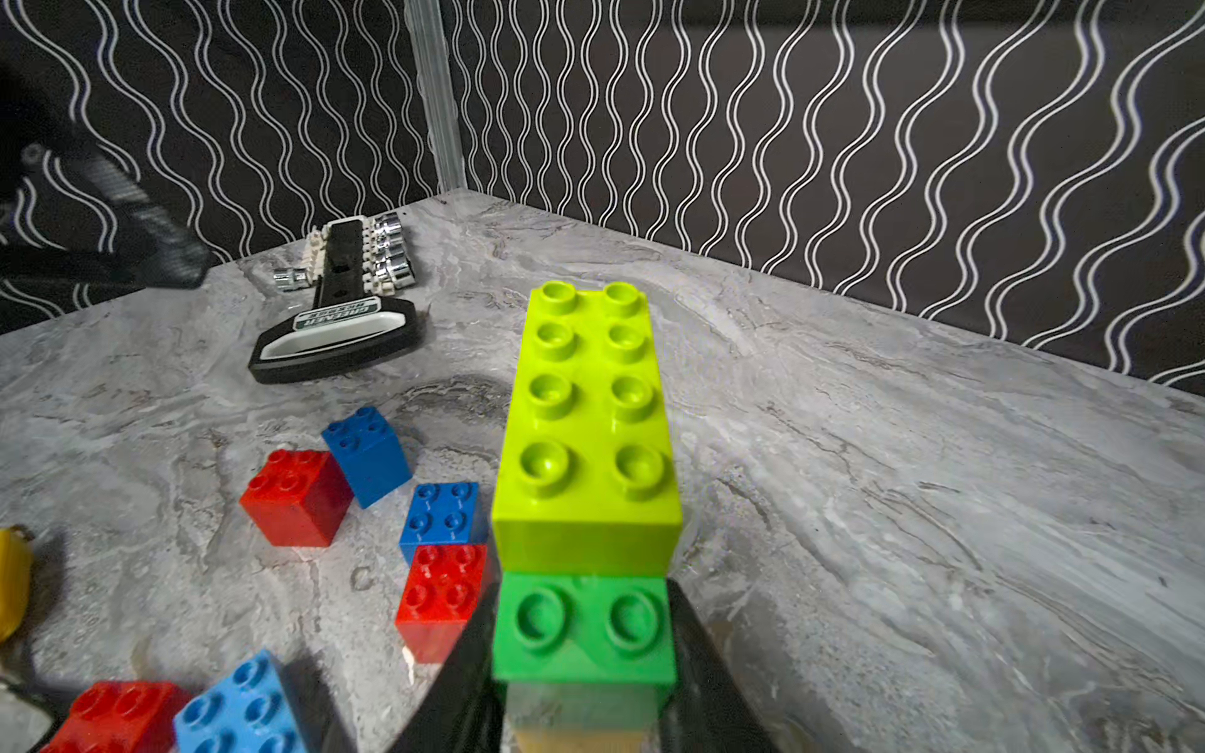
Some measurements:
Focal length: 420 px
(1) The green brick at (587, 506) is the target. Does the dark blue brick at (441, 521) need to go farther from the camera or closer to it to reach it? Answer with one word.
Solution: closer
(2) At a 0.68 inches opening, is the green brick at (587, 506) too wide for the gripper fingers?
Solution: yes
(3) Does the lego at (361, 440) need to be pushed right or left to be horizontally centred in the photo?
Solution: right
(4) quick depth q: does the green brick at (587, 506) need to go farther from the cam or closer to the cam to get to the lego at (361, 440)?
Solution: farther
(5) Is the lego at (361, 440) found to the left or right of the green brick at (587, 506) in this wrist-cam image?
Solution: left
